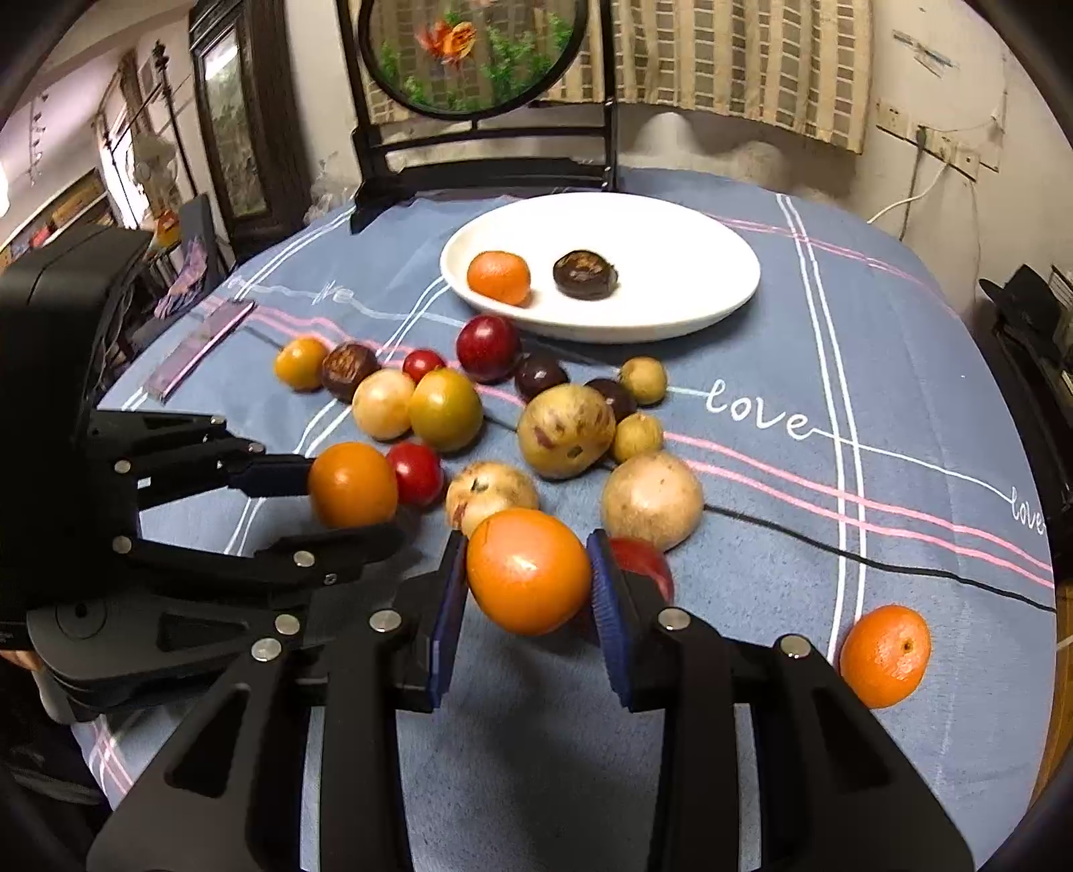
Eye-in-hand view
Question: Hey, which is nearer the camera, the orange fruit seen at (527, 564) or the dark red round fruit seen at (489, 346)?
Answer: the orange fruit

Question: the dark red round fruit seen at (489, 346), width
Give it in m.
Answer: 0.038 metres

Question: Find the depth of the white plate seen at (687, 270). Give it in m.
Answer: 0.311 metres

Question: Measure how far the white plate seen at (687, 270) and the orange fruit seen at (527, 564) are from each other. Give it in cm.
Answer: 30.3 centimetres

